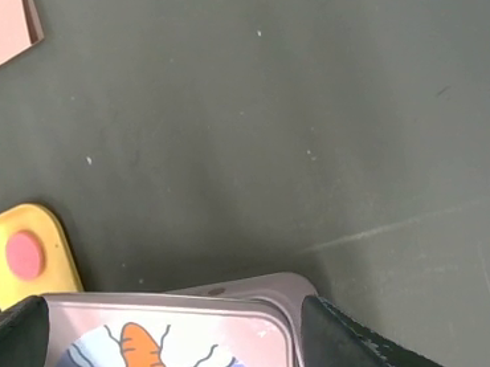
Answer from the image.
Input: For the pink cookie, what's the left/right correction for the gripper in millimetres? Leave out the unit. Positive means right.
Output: -140
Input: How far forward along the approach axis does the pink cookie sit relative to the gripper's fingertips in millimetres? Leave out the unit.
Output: 207
